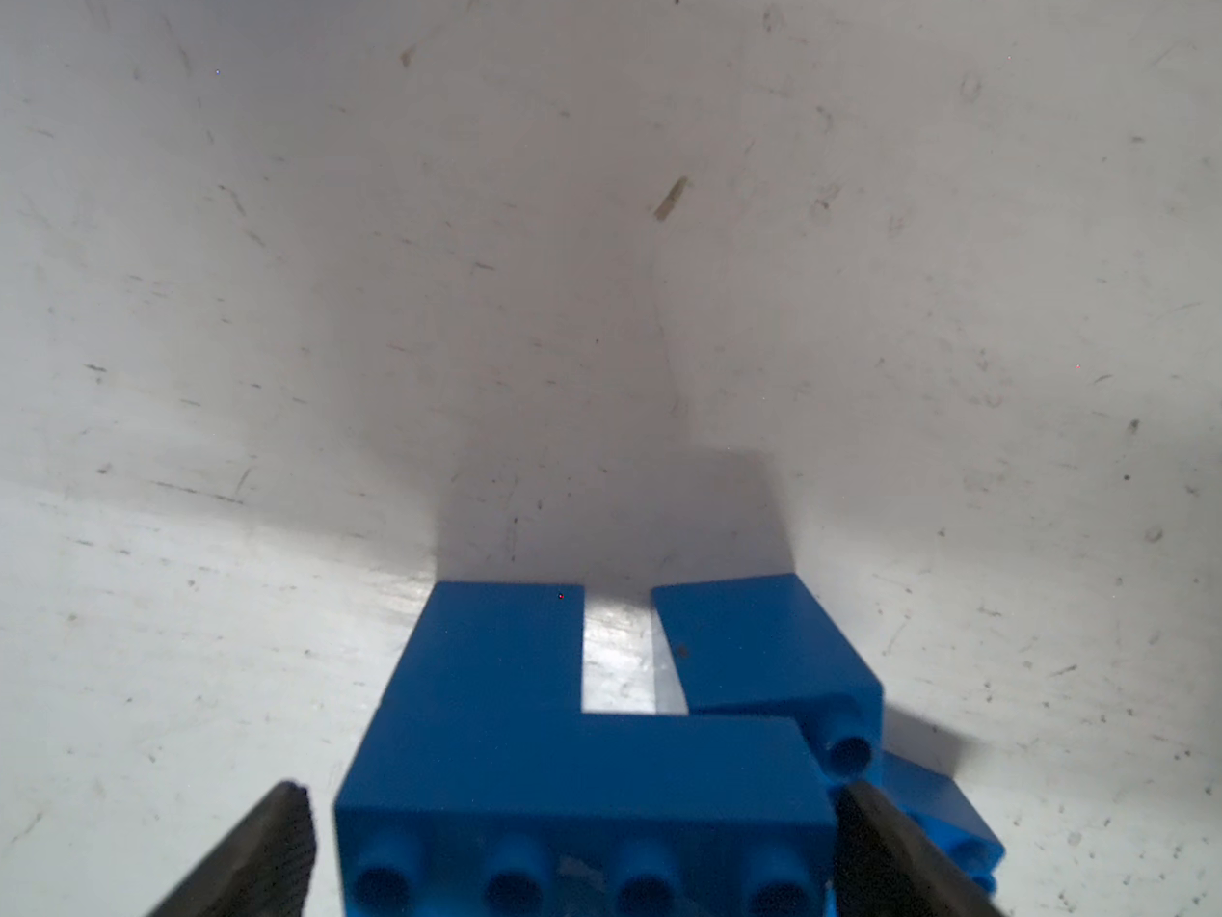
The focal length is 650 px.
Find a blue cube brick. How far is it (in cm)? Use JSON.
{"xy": [760, 652], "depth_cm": 11.3}
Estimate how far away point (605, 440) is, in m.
0.129
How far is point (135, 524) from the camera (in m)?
0.128
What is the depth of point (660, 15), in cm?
11.0
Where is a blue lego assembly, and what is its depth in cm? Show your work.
Pixel: (581, 860)
Edge pixels: (337, 795), (834, 819)
Apparent span = √((834 - 337)² + (819 - 795)²) = 498 px
True span ≈ 6.0 cm
Distance = focal length × true span / apparent span = 650 × 6.0 / 498 = 7.8 cm
